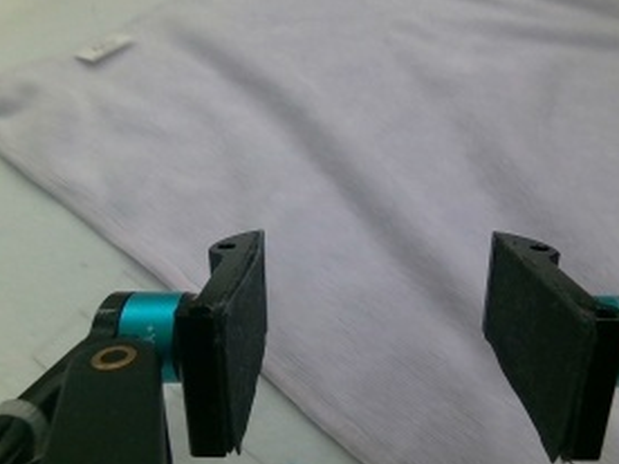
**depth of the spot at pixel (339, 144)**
Approximately 217mm.

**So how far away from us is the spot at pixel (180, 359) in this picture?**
Approximately 74mm.

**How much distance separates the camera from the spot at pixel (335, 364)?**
Approximately 153mm.

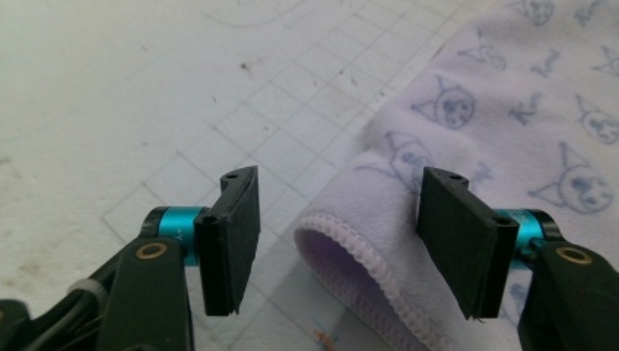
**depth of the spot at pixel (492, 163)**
Approximately 139mm.

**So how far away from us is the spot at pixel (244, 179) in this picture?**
Approximately 90mm.

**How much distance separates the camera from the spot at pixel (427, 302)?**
Approximately 88mm.

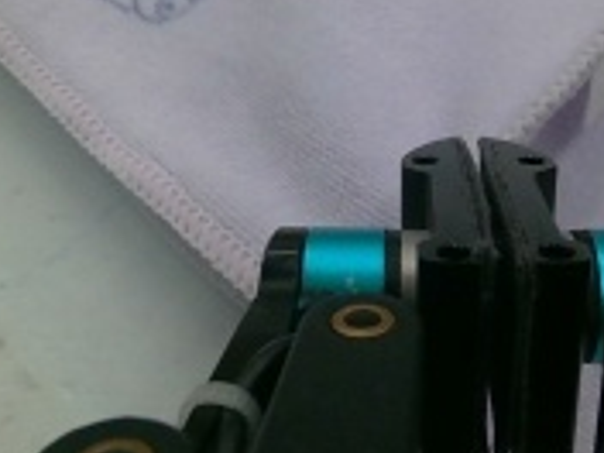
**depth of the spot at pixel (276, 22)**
Approximately 167mm.

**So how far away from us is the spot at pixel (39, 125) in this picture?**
Approximately 170mm.

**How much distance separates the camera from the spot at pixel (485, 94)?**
Approximately 148mm.

